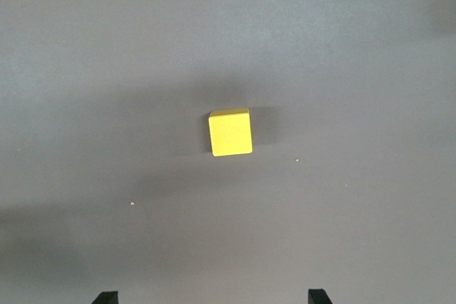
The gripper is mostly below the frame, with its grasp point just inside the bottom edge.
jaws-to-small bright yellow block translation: 7 millimeters to the right / 94 millimeters up / 236 millimeters forward
